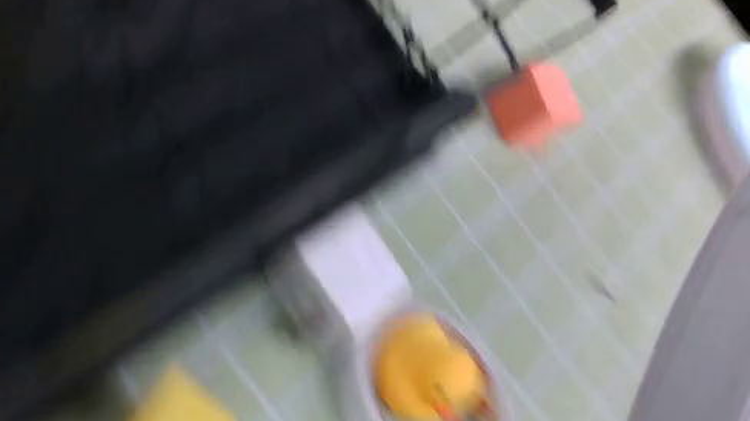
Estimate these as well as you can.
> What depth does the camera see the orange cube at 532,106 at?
59.4 centimetres
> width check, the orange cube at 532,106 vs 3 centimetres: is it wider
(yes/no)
yes
